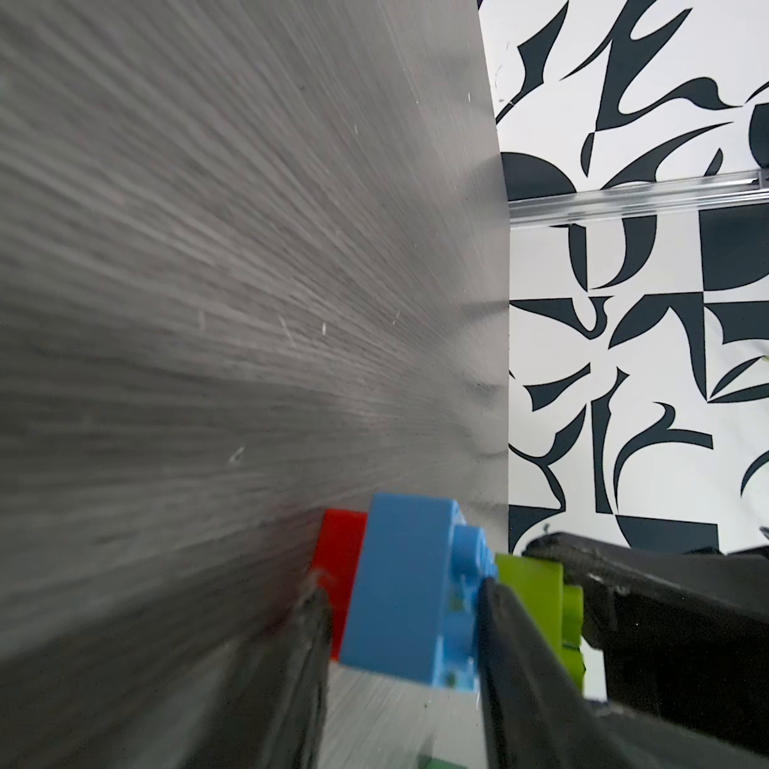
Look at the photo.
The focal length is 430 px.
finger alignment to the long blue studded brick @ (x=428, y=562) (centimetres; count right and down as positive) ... [+0.6, -1.7]
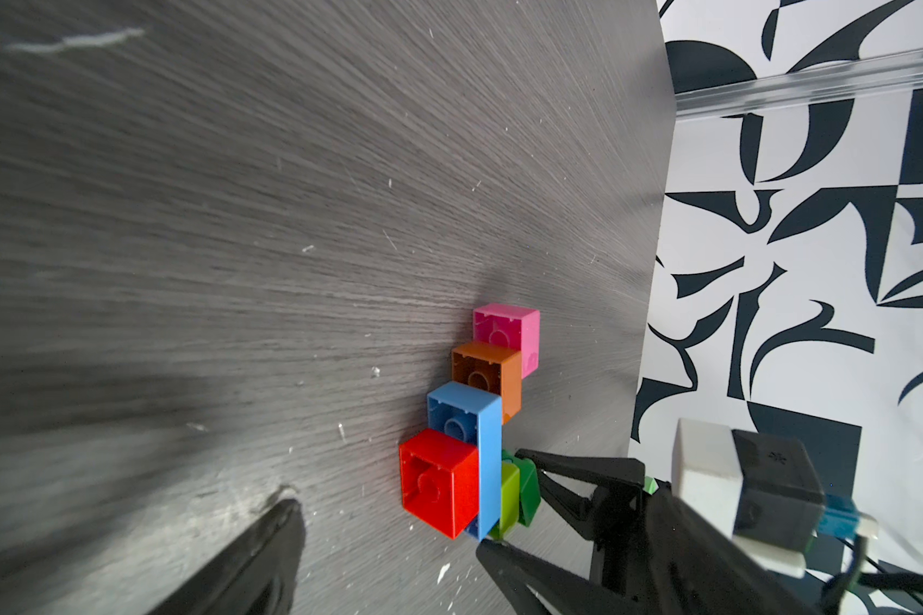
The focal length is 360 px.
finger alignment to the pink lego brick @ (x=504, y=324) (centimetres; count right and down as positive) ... [+1.6, +0.0]
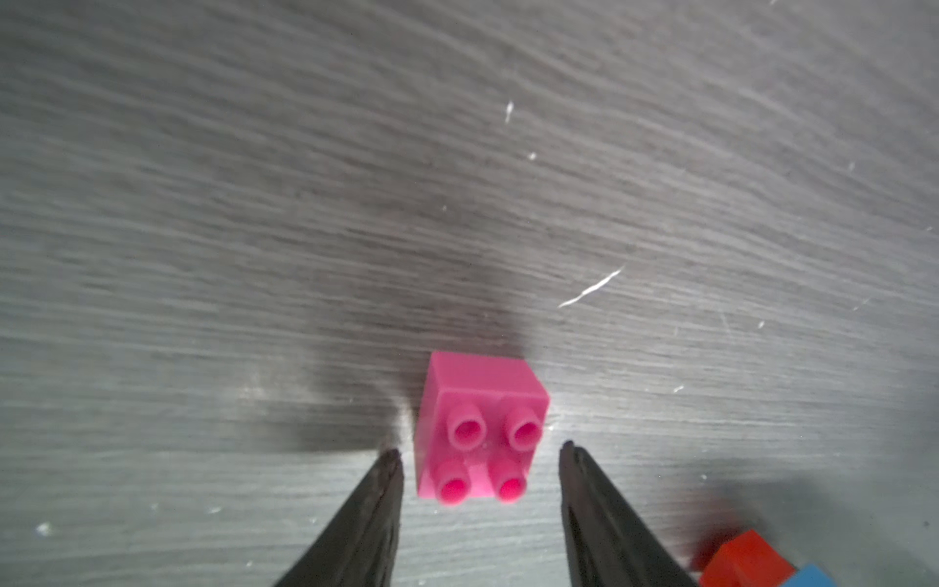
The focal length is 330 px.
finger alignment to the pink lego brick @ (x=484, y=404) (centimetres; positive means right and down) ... [+0.2, -2.2]
